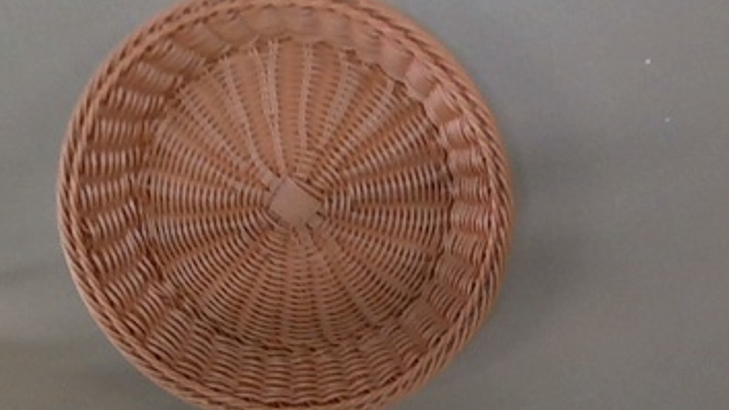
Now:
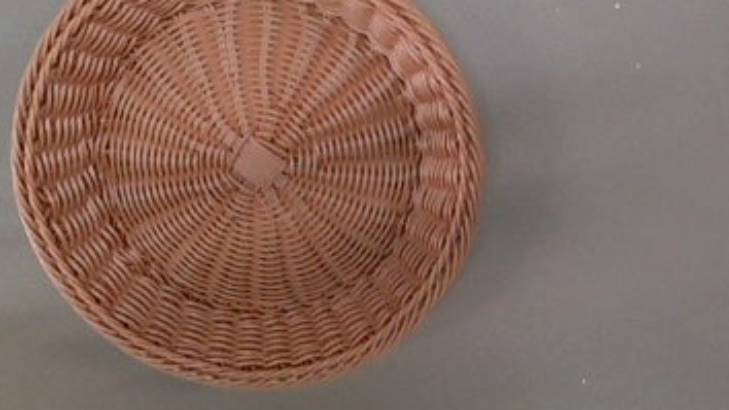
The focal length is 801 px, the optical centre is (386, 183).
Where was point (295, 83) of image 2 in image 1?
[333, 126]
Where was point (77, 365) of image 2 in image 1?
[106, 396]
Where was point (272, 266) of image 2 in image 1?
[303, 305]
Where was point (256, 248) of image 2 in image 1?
[288, 286]
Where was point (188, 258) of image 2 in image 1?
[221, 293]
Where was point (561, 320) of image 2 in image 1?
[586, 369]
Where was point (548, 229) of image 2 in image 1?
[576, 278]
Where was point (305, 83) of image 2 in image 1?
[343, 127]
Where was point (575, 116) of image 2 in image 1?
[605, 167]
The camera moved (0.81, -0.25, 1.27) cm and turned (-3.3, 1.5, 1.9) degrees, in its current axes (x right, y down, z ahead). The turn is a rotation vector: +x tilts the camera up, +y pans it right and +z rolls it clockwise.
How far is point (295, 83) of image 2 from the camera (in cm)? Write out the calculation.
In image 1: (333, 126)
Lens distortion: small
Corrected for the turn = (333, 126) rotated by (3.3, -1.5, -1.9) degrees = (309, 81)
Disparity in x = 309 - 295 = 14 px
Pixels from centre = 309 - 386 = -77 px
Depth = (focal length * move right - pixels from centre * move ahead) / disparity = (801 * 0.81 - (-77) * 1.27) / 14 = (648.81 - (-97.79)) / 14 = 746.6 / 14 = 53.3 cm
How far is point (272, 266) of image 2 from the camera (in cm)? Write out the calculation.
In image 1: (303, 305)
Lens distortion: small
Corrected for the turn = (303, 305) rotated by (3.3, -1.5, -1.9) degrees = (286, 261)
Disparity in x = 286 - 272 = 14 px
Pixels from centre = 286 - 386 = -100 px
Depth = (focal length * move right - pixels from centre * move ahead) / disparity = (801 * 0.81 - (-100) * 1.27) / 14 = (648.81 - (-127)) / 14 = 775.81 / 14 = 55.4 cm
